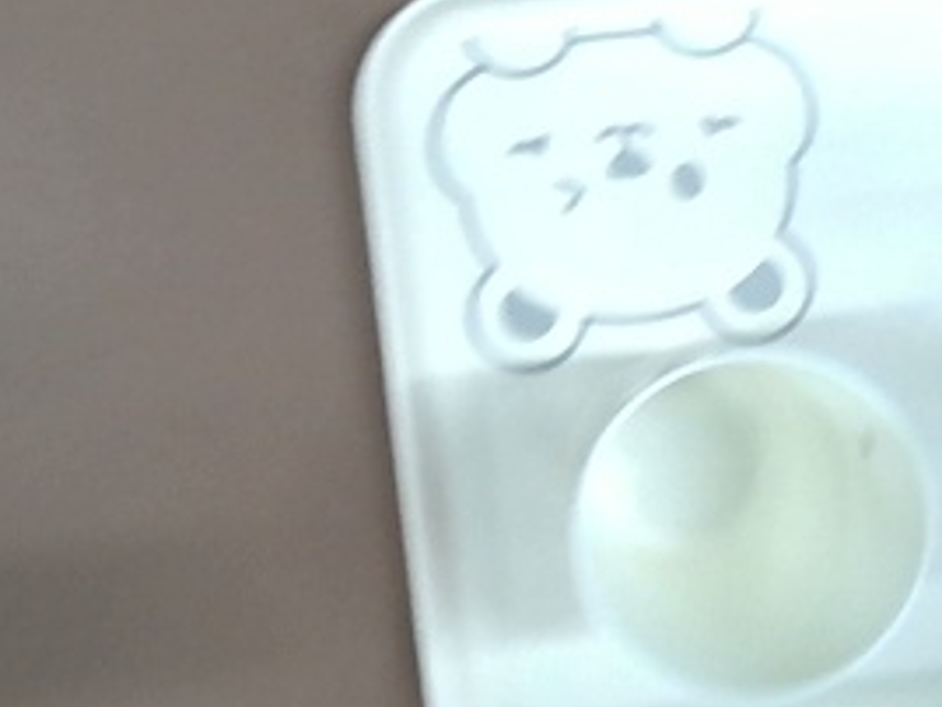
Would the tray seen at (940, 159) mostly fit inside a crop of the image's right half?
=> yes
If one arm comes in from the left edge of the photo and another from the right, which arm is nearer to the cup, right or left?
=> right
